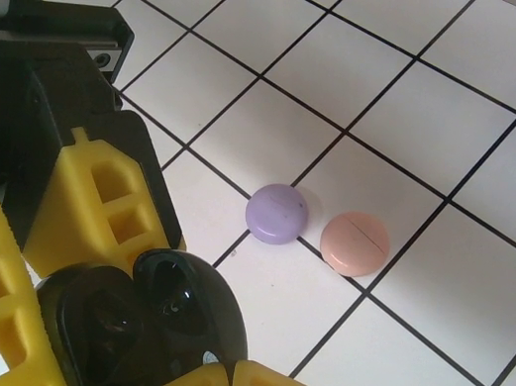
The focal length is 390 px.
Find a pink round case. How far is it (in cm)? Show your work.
Position in the image: (355, 242)
Endpoints: (320, 244), (389, 244)
Size in the image = 389 − 320 = 69 px
Actual size ≈ 4.9 cm
Depth = focal length × actual size / size in the image = 390 × 4.9 / 69 = 27.7 cm
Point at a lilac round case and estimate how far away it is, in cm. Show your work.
Position in the image: (276, 213)
Endpoints: (246, 214), (308, 214)
Size in the image = 308 − 246 = 62 px
Actual size ≈ 4.8 cm
Depth = focal length × actual size / size in the image = 390 × 4.8 / 62 = 30.2 cm
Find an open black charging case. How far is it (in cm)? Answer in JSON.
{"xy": [144, 327], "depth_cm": 9.2}
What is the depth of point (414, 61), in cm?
35.1
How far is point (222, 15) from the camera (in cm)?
40.5
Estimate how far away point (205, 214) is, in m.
0.332
